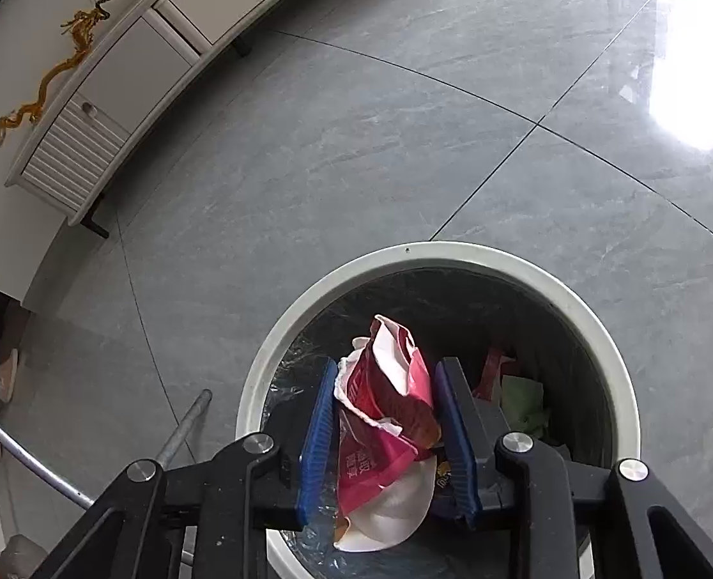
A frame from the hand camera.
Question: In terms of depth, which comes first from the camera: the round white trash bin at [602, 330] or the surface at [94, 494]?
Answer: round white trash bin at [602, 330]

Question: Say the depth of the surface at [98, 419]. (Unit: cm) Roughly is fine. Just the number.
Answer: 79

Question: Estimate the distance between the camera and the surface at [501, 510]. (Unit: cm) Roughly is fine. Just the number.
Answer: 7

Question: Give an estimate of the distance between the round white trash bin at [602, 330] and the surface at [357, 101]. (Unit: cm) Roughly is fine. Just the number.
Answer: 70

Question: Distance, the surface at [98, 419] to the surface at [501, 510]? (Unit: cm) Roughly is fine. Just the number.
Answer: 103

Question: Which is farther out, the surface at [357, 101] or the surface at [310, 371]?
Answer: surface at [357, 101]

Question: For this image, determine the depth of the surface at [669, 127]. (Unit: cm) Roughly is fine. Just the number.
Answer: 42

